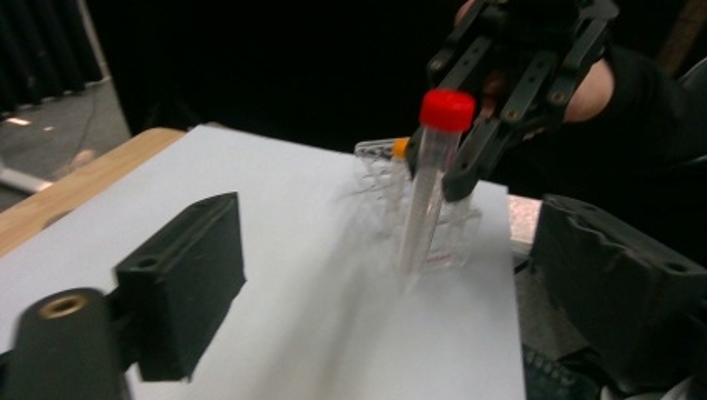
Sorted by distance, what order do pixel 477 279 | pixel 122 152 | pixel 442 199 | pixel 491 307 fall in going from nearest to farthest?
pixel 442 199, pixel 491 307, pixel 477 279, pixel 122 152

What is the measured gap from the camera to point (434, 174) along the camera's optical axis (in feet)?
0.54

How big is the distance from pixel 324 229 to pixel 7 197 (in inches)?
62.73

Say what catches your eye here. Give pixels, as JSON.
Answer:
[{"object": "clear plastic rack", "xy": [442, 229]}]

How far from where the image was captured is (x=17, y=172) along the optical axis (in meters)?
1.43

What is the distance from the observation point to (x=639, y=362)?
0.07m

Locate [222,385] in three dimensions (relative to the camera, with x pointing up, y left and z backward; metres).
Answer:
(-0.141, 0.100, -0.274)

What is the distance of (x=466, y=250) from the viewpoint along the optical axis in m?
0.40

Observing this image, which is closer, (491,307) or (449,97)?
(449,97)

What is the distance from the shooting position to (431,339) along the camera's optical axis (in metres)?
0.32

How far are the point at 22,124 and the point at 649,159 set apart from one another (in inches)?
97.00

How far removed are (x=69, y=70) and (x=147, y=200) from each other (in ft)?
7.37

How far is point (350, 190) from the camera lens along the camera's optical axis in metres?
0.49

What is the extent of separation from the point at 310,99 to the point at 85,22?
1.84 meters

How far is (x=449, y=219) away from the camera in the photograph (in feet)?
1.14

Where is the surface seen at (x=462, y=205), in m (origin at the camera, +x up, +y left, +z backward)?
(-0.005, -0.105, -0.348)

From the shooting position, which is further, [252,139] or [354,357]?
[252,139]

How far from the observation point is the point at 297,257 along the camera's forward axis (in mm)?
386
